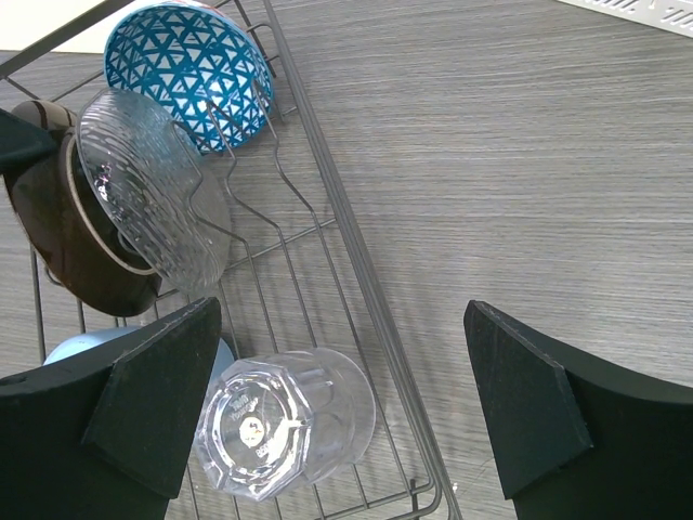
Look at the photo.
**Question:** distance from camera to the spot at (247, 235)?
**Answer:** 36.0 centimetres.

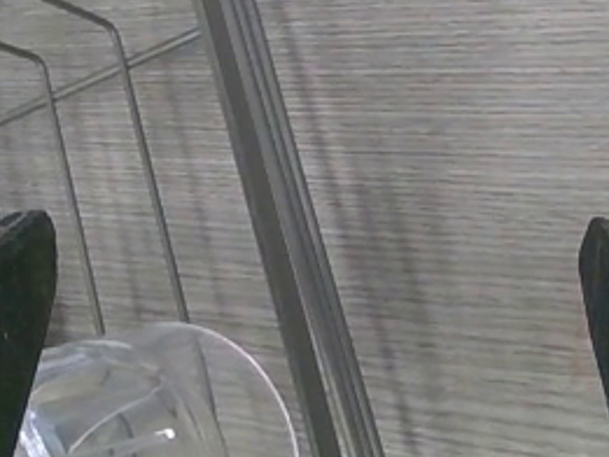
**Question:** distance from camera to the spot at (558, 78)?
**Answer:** 26.1 centimetres.

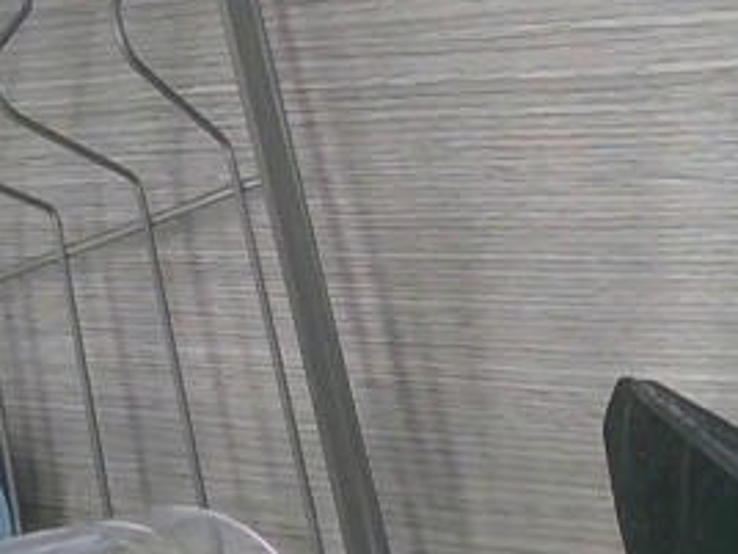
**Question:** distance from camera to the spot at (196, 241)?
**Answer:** 33.4 centimetres.

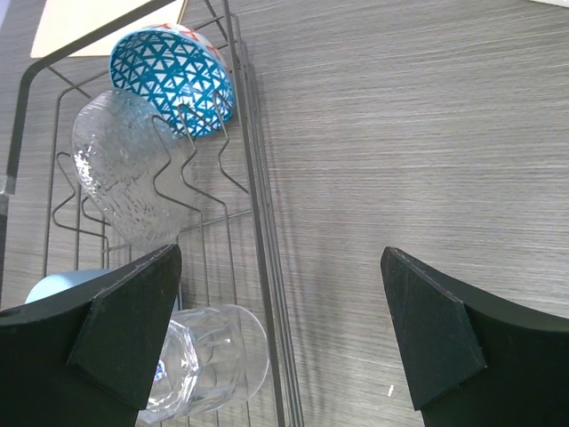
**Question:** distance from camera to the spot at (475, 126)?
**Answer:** 29.7 centimetres.

